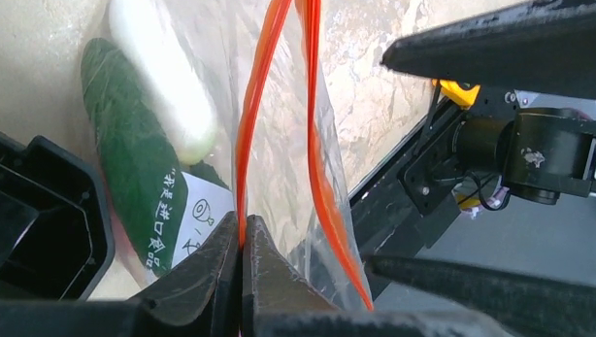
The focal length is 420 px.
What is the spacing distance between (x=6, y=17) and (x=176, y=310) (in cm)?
28.8

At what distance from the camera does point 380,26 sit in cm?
42.6

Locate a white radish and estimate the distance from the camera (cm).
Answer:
(162,85), 27.9 cm

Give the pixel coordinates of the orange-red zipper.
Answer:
[262,81]

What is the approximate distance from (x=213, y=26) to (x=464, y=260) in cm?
43.2

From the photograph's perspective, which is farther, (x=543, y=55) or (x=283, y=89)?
(x=283, y=89)

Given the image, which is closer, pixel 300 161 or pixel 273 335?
pixel 273 335

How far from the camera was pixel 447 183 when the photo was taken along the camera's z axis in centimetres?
50.4

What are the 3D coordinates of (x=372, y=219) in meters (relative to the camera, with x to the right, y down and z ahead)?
(0.079, 0.055, 0.463)

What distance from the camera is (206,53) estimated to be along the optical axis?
0.330 metres

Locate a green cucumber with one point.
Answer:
(133, 158)

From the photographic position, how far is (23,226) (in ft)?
0.831

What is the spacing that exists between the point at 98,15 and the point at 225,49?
0.100 metres

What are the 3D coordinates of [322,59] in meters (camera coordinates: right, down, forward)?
(0.023, -0.104, 0.398)

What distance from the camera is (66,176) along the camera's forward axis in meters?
0.210

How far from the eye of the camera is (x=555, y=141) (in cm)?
38.2

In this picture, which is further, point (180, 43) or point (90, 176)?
point (180, 43)

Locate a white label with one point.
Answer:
(196,224)

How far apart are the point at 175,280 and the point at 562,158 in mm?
390

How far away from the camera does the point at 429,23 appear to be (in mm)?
462

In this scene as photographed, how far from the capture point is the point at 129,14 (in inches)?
10.83
